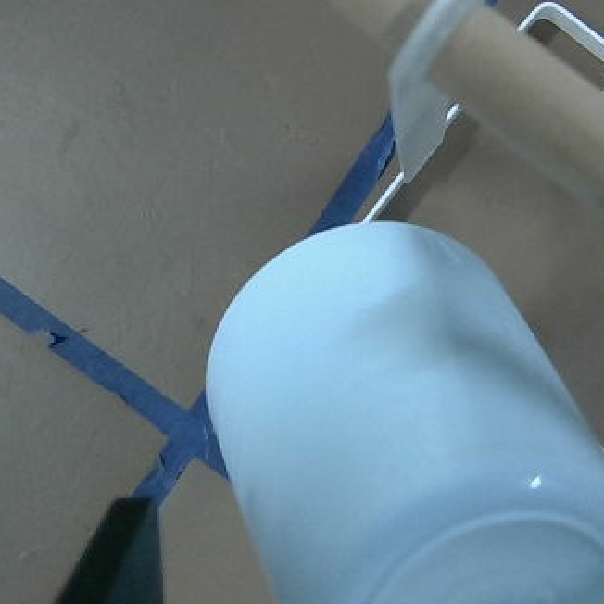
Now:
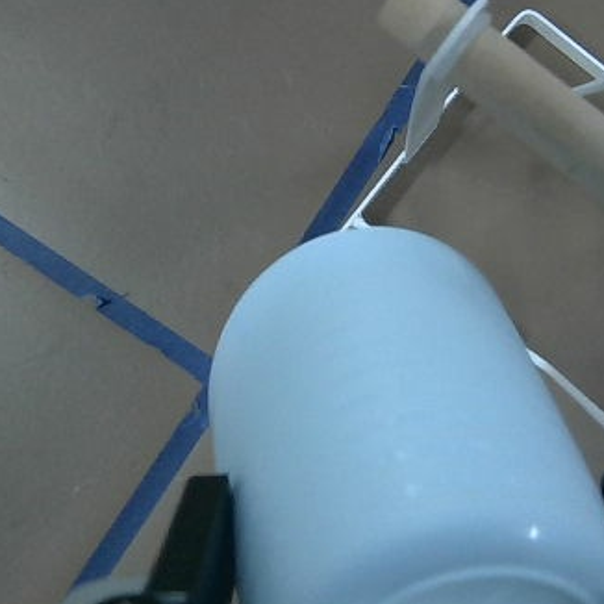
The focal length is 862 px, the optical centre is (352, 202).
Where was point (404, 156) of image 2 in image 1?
[404, 175]
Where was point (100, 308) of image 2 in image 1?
[53, 346]
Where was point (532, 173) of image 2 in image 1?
[556, 195]
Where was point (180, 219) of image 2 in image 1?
[146, 244]
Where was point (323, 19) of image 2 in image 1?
[314, 15]
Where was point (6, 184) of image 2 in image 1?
out of view
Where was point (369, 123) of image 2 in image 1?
[366, 135]
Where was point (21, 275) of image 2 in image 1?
out of view
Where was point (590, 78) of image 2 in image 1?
out of view
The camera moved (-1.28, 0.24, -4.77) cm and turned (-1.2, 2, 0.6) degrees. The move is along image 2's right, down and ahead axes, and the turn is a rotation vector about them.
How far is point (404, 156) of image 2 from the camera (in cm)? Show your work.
Match in image 1: (404, 175)
Lens distortion: small
With the camera's turn undone = (404, 175) rotated by (1.2, -2, -0.6) degrees = (374, 157)
Disparity in x = 374 - 404 = -30 px
Pixels from centre = 374 - 352 = 22 px
Depth = (focal length * move right - pixels from centre * move ahead) / disparity = (862 * (-1.28) - 22 * (-4.77)) / (-30) = (-1103.36 - (-104.94)) / (-30) = -998.42 / (-30) = 33.3 cm
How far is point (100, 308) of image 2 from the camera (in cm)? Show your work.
Match in image 1: (53, 346)
Lens distortion: small
With the camera's turn undone = (53, 346) rotated by (1.2, -2, -0.6) degrees = (21, 333)
Disparity in x = 21 - 100 = -79 px
Pixels from centre = 21 - 352 = -331 px
Depth = (focal length * move right - pixels from centre * move ahead) / disparity = (862 * (-1.28) - (-331) * (-4.77)) / (-79) = (-1103.36 - 1578.87) / (-79) = -2682.23 / (-79) = 34.0 cm
